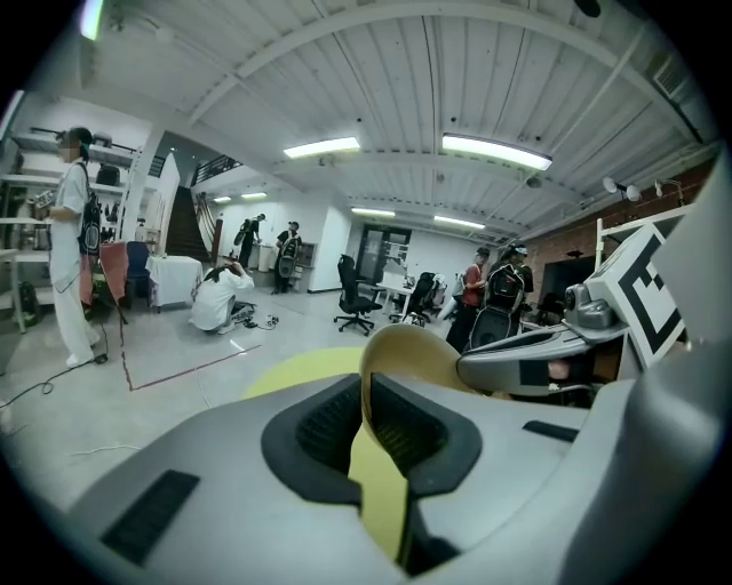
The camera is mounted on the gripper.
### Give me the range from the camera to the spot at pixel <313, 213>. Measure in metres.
The camera is 4.490 m from the spot at pixel <313, 213>.

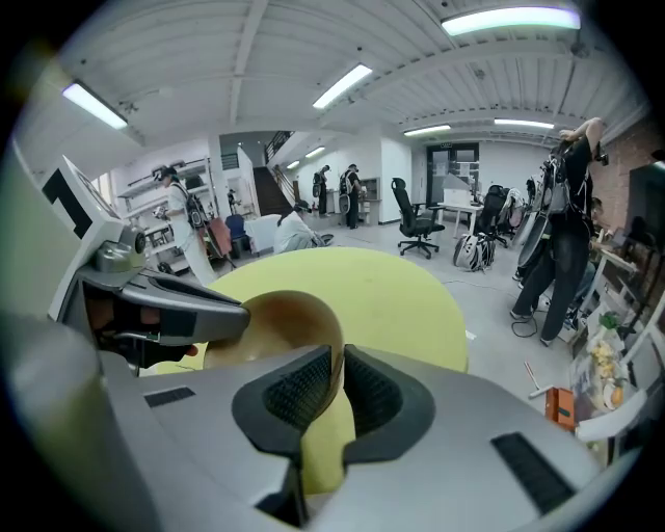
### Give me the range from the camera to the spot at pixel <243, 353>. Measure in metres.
The camera is 0.142 m from the spot at pixel <243, 353>.

